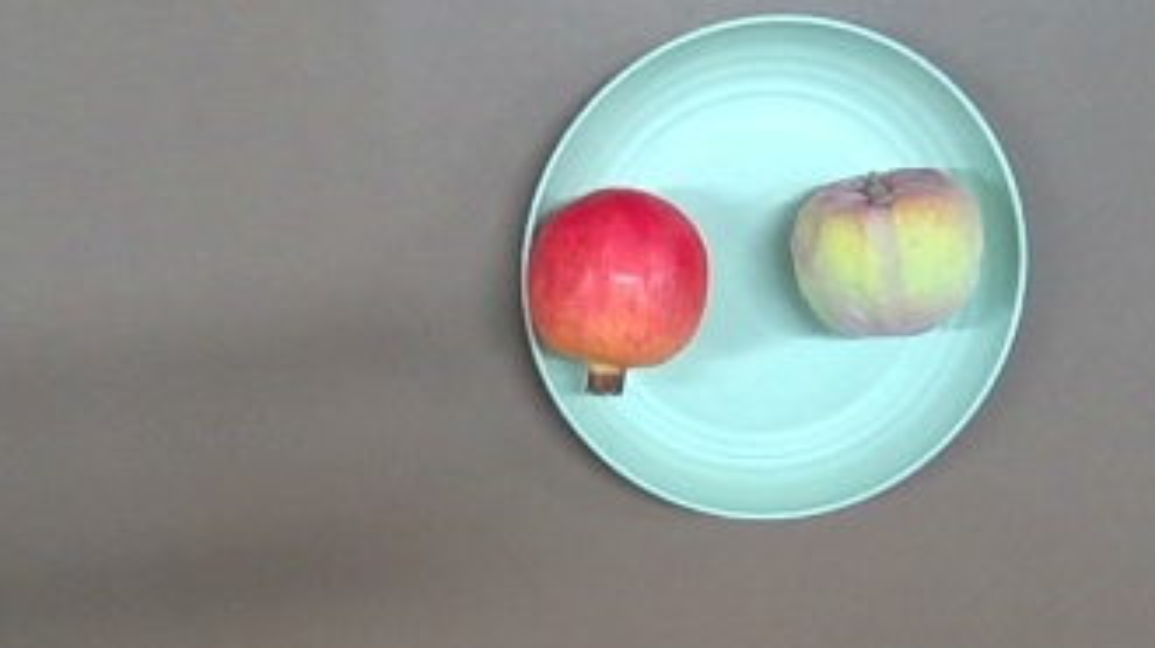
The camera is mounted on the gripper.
estimated width of the pomegranate = 7.9 centimetres
